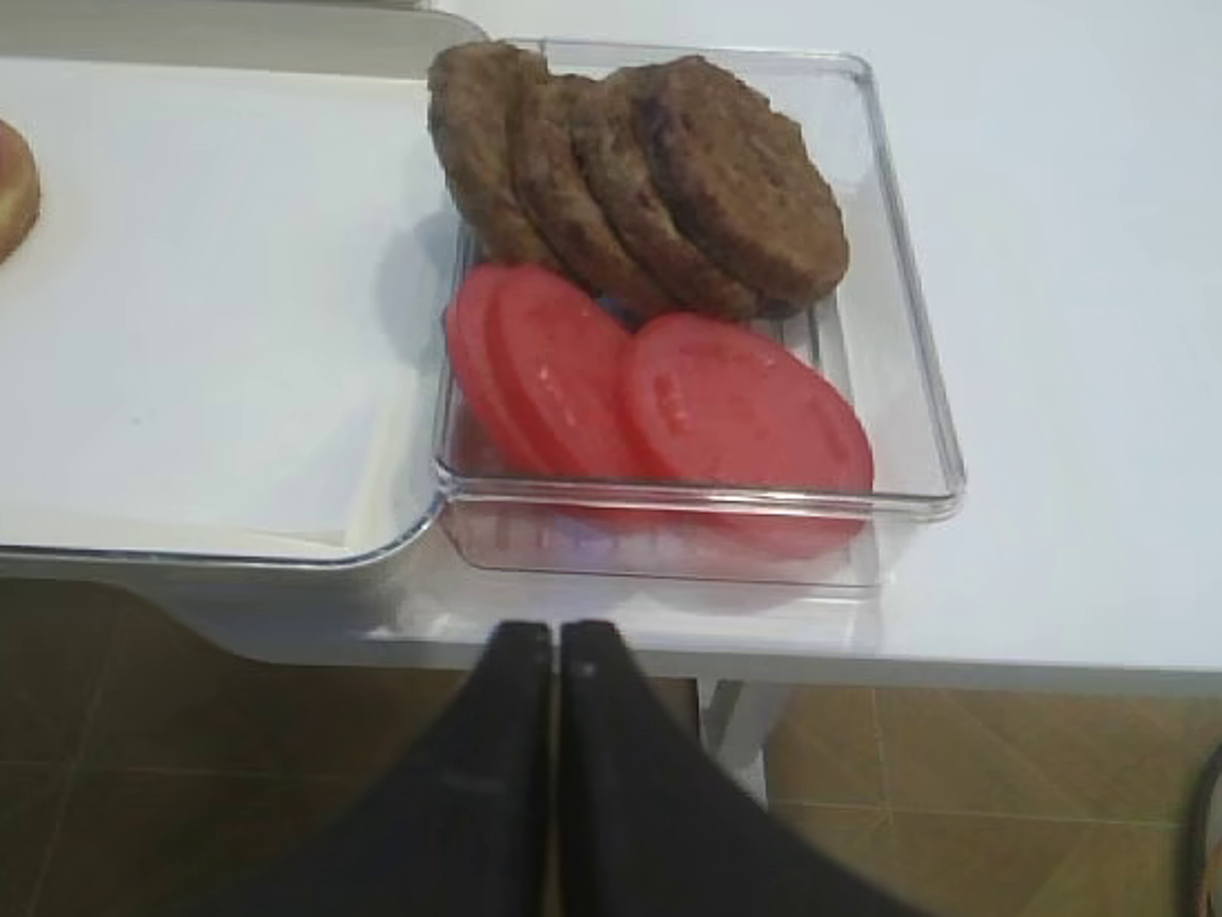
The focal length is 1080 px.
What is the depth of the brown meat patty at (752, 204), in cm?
33.8
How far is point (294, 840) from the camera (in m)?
1.033
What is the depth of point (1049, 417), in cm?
35.0
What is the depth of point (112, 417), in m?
0.330
